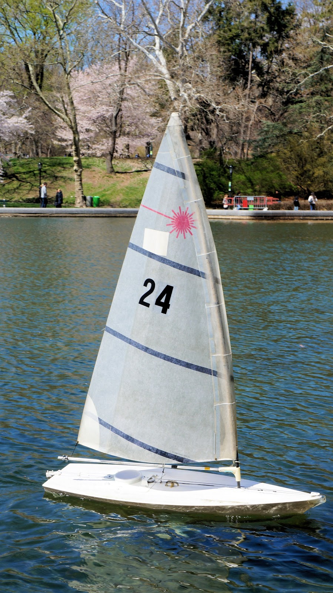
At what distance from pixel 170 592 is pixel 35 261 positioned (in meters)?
21.0

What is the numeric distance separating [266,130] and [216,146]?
4.66 meters

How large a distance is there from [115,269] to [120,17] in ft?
111

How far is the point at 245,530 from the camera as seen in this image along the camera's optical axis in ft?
23.9

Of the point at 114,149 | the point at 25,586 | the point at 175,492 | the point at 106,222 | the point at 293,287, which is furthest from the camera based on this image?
the point at 114,149

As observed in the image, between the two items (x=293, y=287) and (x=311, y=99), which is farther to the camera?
(x=311, y=99)

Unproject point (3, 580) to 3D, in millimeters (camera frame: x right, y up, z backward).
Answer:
(-1477, -2578, -6312)

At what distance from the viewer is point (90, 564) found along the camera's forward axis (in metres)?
6.68

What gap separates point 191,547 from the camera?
6.91 metres

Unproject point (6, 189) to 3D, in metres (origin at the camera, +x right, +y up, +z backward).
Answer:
(-13.59, 9.09, -58.91)

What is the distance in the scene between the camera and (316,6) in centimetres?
6738

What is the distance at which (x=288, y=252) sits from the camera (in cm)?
3050

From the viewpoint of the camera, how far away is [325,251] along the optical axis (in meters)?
30.8

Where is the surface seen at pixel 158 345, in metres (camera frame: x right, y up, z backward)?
(-0.08, -0.48, -6.85)

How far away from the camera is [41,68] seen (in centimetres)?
6719

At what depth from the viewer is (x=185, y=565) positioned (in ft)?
21.7

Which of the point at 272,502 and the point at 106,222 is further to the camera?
the point at 106,222

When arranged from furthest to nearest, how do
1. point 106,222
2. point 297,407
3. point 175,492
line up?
point 106,222, point 297,407, point 175,492

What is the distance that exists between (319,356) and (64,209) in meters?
37.5

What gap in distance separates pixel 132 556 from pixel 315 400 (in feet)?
17.9

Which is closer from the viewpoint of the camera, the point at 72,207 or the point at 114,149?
the point at 72,207

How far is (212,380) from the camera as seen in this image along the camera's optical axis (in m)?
6.75

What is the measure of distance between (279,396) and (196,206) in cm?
599
